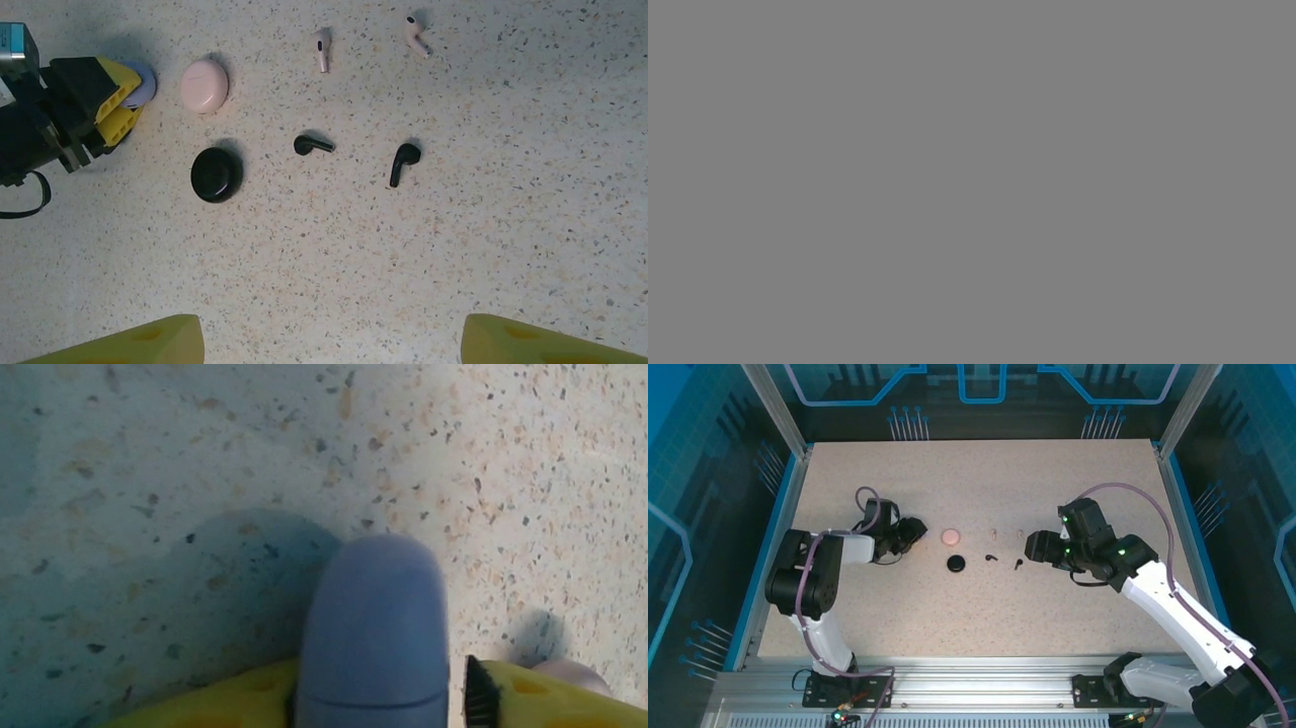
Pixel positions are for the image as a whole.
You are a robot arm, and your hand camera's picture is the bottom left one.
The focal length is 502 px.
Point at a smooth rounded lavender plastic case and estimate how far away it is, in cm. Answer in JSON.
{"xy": [372, 697], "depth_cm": 6.2}
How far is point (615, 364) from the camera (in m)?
0.171
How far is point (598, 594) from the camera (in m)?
0.182
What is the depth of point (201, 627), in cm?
8.1
